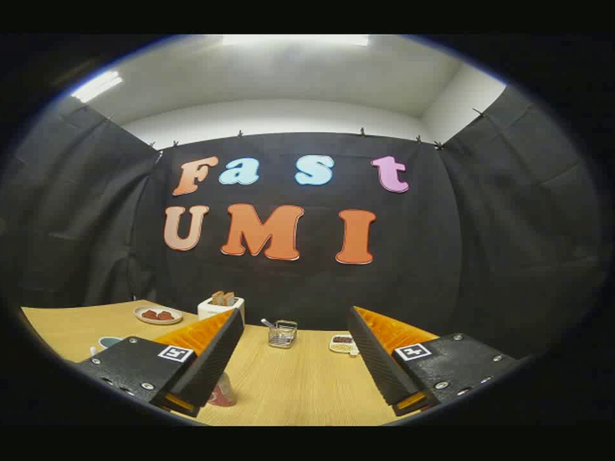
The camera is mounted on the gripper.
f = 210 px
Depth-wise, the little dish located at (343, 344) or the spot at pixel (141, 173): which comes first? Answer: The little dish located at (343, 344).
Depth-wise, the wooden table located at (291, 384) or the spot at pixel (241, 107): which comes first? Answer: The wooden table located at (291, 384).
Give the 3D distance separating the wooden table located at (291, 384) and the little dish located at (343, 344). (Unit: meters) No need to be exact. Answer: About 0.32 meters.
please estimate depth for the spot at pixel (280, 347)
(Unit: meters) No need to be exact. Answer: About 0.59 meters.
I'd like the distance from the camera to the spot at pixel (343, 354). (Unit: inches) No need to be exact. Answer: About 22 inches.
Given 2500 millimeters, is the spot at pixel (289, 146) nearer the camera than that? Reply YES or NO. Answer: YES.
